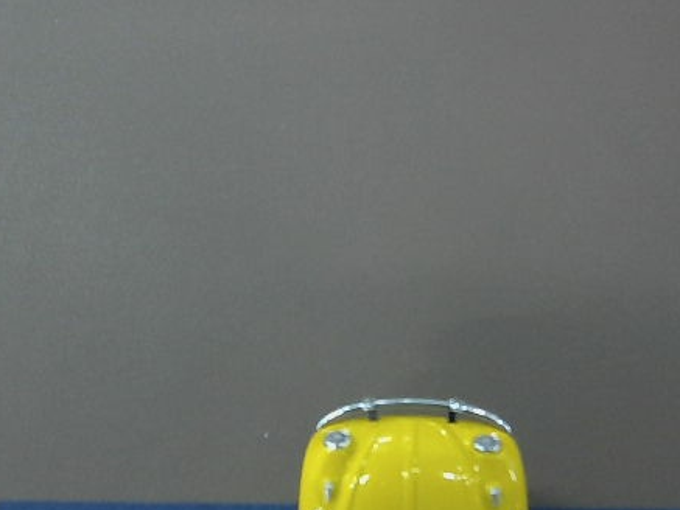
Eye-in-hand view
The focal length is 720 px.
<question>Distance of the point at <7, 193> from the lens, in cm? Just the number.</question>
<answer>22.7</answer>
<question>Okay, the point at <84, 353> versus the point at <439, 493>: which one's closer to the camera?</question>
<answer>point at <439, 493></answer>
<question>For the log: distance between the point at <84, 353> and the point at <343, 310>, in cm? Just the number.</question>
<answer>7.5</answer>
<question>Work out how far the point at <397, 506> is from the camera's viewpoint. (in cm) Just the number.</question>
<answer>13.3</answer>
<question>Camera-to-point at <343, 310> range, in cm? Just the number.</question>
<answer>20.5</answer>
